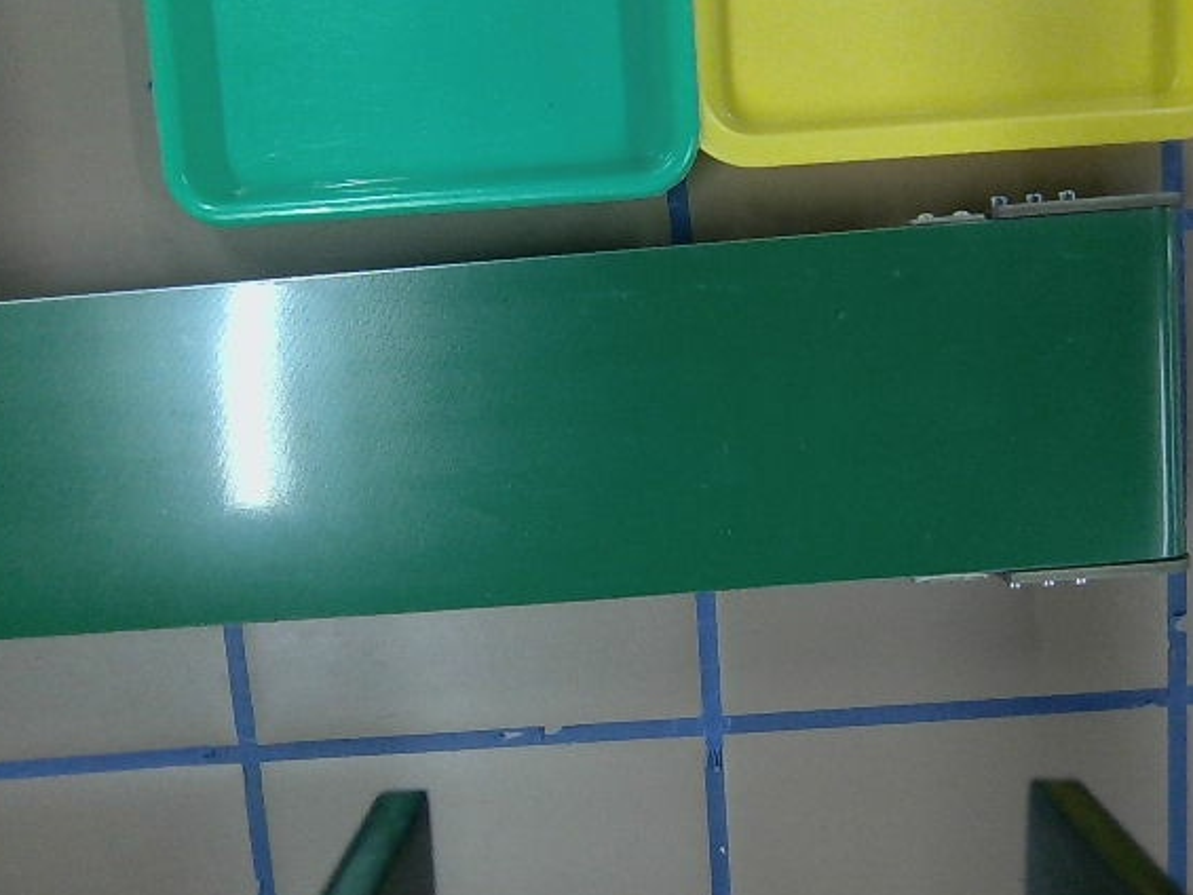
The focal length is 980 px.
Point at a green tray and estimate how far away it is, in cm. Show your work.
Position in the image: (334, 83)
Endpoints: (155, 85), (695, 85)
Apparent size = 695 - 155 = 540 px
True size ~ 25.1 cm
Distance = focal length * true size / apparent size = 980 * 25.1 / 540 = 45.6 cm
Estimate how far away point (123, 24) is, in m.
0.472
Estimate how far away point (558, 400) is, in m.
0.423
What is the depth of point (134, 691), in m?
0.517
